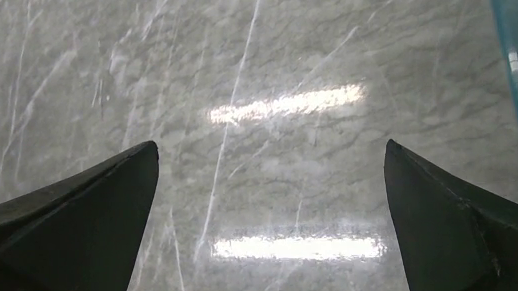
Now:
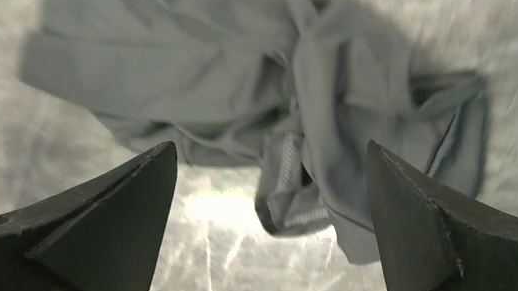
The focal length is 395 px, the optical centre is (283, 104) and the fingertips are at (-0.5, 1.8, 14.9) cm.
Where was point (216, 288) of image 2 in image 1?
[188, 285]
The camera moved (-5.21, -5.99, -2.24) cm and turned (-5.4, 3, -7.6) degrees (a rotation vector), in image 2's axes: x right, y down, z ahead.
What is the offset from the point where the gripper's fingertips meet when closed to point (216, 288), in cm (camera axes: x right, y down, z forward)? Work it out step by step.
Same point in image 1: (188, 285)
Lens distortion: small
Corrected for the turn = (188, 285) rotated by (5.4, -3, 7.6) degrees = (149, 229)
Disparity in x = 149 - 216 = -67 px
Pixels from centre = 149 - 283 = -134 px
Depth = (focal length · move right - pixels from centre · move ahead) / disparity = (395 · (-5.21) - (-134) · (-2.24)) / (-67) = (-2057.95 - 300.16) / (-67) = -2358.11 / (-67) = 35.2 cm
Right of the camera ≈ -6.0 cm
Down from the camera ≈ 16.6 cm
Offset = (right, down, depth) - fingertips = (-6.0, 16.6, 35.2) - (-0.5, 1.8, 14.9) = (-5.5, 14.8, 20.3) cm
Between the fingers? no
